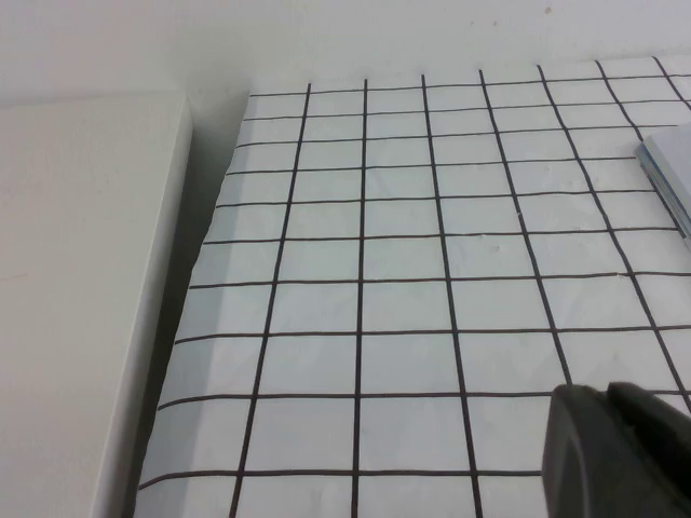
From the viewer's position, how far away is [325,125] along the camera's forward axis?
51.5cm

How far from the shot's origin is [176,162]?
1.613 ft

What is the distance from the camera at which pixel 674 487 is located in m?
0.08

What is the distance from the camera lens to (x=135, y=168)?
476mm

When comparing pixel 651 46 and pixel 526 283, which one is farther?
pixel 651 46

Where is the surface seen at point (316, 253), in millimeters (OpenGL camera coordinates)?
(-15, 9, -394)

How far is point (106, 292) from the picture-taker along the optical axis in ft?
1.23

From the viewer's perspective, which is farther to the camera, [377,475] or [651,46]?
[651,46]

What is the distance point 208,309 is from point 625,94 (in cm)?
37.1

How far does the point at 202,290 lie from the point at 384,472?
15.7 cm

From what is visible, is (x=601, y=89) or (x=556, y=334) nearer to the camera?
(x=556, y=334)

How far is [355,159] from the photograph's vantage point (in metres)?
0.47

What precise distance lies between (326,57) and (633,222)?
0.29m

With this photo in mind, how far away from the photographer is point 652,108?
19.62 inches

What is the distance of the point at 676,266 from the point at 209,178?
41.4cm

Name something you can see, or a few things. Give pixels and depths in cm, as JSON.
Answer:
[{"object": "white block", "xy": [76, 292], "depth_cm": 37.6}, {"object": "book", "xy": [669, 174], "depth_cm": 42.9}]

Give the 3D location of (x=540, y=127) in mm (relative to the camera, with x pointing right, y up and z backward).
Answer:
(148, 104, -487)

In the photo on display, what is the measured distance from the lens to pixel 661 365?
0.31 metres
